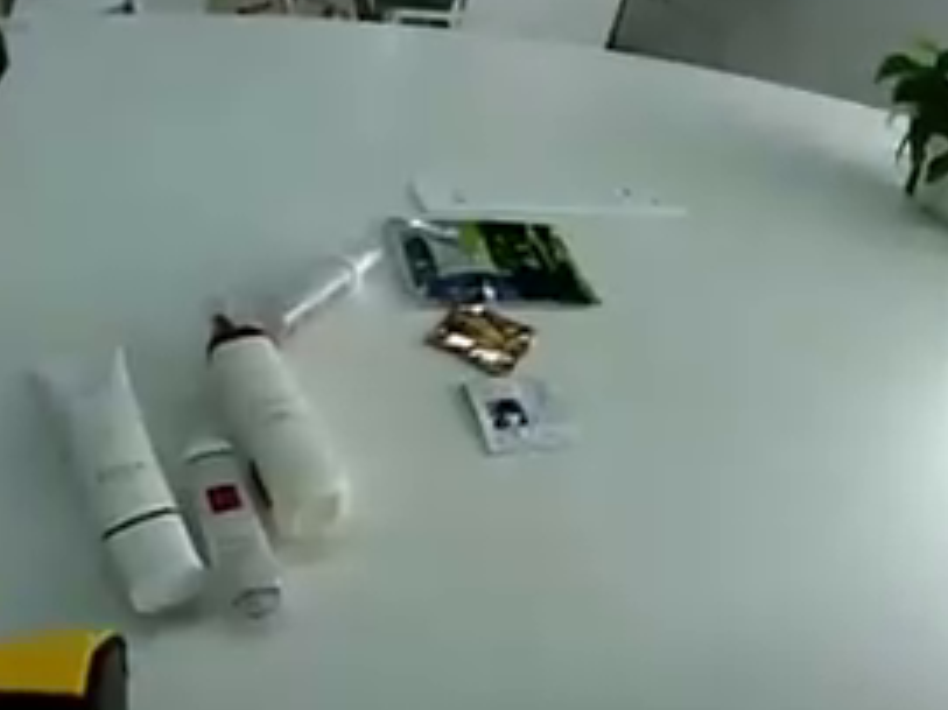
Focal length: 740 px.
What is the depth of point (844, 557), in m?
0.43
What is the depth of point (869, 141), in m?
1.37
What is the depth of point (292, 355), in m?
0.45
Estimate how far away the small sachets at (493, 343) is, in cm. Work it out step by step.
Actual span ~ 6.5 cm
Edge pixels: (442, 317), (523, 358)
Span in the image = sqrt((523 - 442)**2 + (358 - 317)**2) = 91 px
Depth = focal length * actual span / span in the image = 740 * 6.5 / 91 = 52.9 cm
